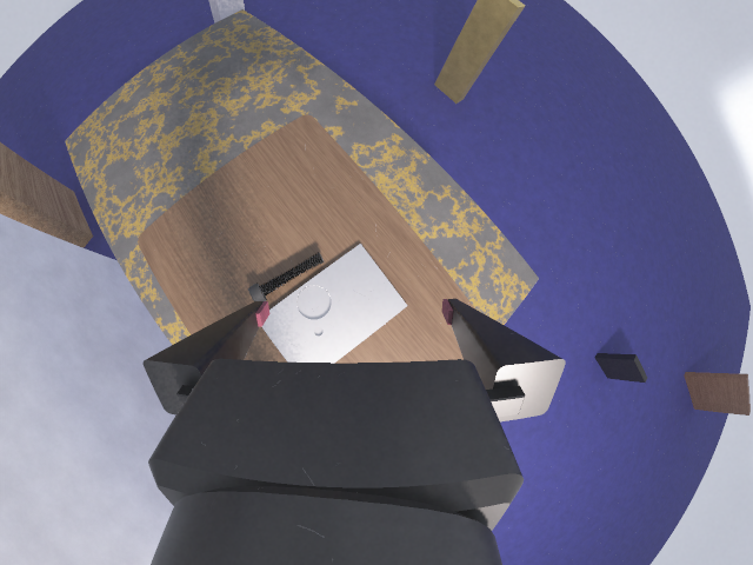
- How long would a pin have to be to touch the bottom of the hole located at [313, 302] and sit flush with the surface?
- About 0.5 cm
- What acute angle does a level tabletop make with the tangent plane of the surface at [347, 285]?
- About 0 deg
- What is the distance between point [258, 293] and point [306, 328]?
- About 9.1 cm
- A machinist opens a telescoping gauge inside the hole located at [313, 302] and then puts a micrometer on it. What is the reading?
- About 5.4 cm
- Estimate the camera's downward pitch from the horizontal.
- About 78 deg
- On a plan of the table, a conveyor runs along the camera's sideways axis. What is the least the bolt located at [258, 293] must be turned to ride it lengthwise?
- About 31 deg
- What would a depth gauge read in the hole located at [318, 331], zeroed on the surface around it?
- About 0.4 cm
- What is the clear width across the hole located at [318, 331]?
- About 1.4 cm
